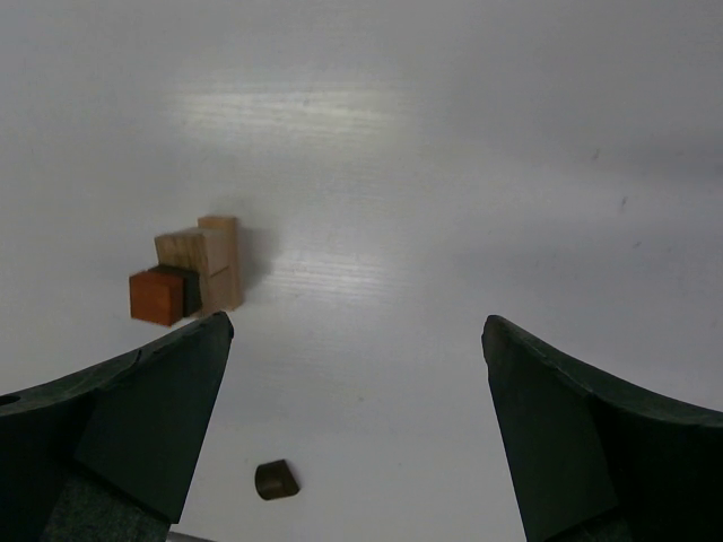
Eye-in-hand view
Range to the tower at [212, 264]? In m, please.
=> 0.32
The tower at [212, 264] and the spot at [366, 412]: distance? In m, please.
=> 0.17
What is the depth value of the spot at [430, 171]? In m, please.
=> 0.31
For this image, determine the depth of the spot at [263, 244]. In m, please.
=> 0.35
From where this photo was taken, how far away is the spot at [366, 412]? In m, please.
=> 0.37
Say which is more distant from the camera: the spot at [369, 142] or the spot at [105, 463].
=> spot at [369, 142]
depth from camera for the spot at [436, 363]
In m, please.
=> 0.34
